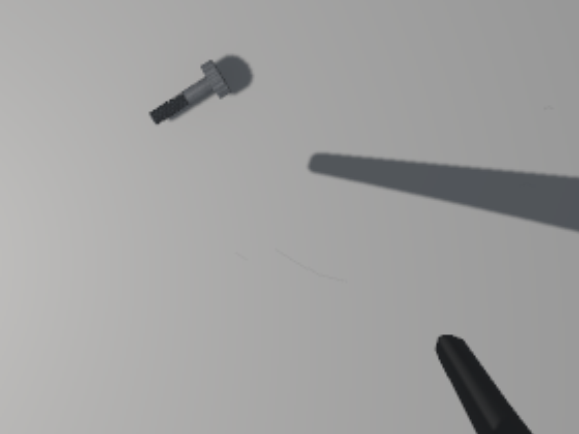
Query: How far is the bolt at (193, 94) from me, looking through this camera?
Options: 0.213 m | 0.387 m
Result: 0.213 m
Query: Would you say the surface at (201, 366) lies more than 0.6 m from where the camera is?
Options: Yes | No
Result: No
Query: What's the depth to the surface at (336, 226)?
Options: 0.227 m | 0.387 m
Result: 0.227 m
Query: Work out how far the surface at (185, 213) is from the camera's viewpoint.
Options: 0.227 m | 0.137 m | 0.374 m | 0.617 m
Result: 0.227 m
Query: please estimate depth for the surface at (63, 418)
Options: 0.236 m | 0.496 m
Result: 0.236 m
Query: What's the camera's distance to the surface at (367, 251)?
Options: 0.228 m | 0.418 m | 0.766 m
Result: 0.228 m
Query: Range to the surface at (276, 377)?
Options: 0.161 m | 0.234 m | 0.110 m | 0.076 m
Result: 0.234 m
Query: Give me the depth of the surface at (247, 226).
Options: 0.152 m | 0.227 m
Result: 0.227 m
